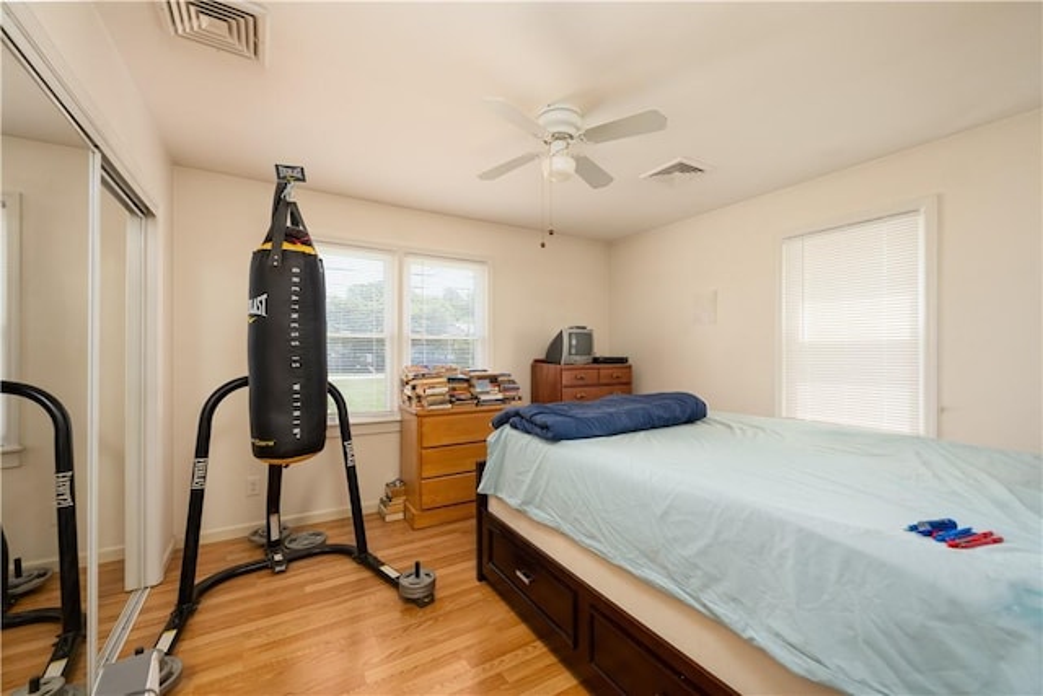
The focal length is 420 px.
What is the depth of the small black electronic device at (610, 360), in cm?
416.8
